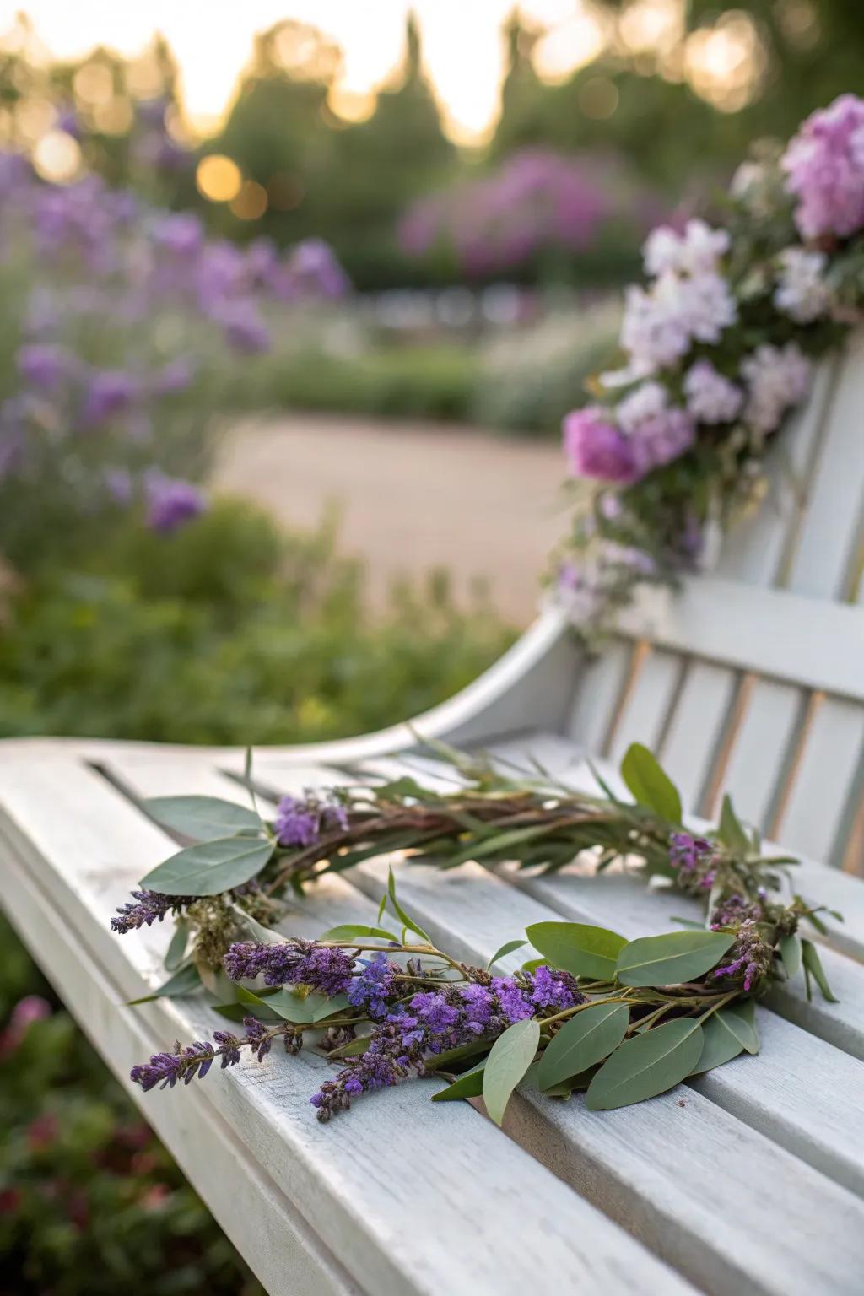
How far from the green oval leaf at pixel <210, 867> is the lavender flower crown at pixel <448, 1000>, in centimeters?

14.4 centimeters

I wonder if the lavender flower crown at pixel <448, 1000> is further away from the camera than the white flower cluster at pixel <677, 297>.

Nope.

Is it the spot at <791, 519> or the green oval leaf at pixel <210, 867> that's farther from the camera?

The spot at <791, 519> is the farther one.

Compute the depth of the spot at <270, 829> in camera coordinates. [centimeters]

Approximately 83.7 centimeters.

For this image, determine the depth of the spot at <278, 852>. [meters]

The camera is 0.833 meters from the spot at <278, 852>.

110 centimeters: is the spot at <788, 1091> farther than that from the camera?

Nope.

